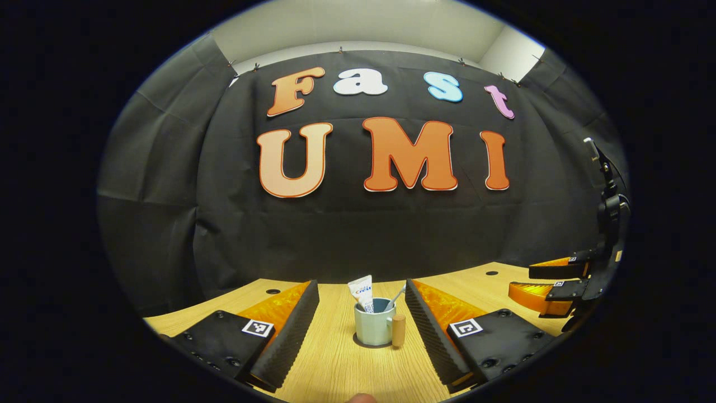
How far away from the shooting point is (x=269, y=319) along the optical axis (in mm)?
75

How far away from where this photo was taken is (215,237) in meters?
0.536

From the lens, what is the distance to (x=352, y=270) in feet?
2.079

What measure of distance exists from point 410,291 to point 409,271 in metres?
0.588

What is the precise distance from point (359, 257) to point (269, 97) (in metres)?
0.910

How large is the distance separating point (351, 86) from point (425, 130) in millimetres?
400

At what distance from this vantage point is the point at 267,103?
2.048 feet

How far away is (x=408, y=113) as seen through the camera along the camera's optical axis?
0.617m

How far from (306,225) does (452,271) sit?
2.098 feet

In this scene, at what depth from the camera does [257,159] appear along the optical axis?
2.036 ft

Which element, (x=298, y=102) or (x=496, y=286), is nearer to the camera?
(x=496, y=286)

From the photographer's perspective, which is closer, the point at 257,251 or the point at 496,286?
the point at 496,286

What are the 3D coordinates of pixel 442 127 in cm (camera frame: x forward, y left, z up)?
(61.1, -34.5, 36.9)

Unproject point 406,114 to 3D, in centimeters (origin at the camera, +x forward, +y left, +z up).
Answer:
(61.7, -19.5, 42.2)

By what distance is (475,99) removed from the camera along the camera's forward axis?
60.9 cm

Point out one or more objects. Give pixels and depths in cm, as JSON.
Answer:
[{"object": "cup", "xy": [373, 323], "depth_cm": 24.7}]

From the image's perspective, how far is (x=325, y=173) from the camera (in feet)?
2.014
